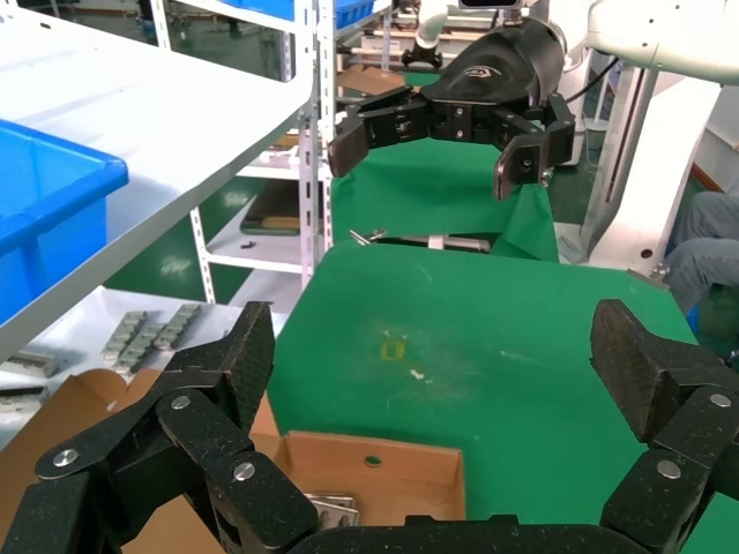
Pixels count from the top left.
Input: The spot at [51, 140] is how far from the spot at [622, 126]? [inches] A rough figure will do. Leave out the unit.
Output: 70
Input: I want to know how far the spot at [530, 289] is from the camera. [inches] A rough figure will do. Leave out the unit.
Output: 32
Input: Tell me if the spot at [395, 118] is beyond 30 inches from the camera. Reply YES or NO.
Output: NO
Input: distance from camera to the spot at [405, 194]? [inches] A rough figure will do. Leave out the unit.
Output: 53
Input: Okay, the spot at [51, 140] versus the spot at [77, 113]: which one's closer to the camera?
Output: spot at [51, 140]
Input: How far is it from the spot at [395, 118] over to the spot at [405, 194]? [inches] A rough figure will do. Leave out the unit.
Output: 41
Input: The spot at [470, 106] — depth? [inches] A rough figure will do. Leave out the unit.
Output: 13
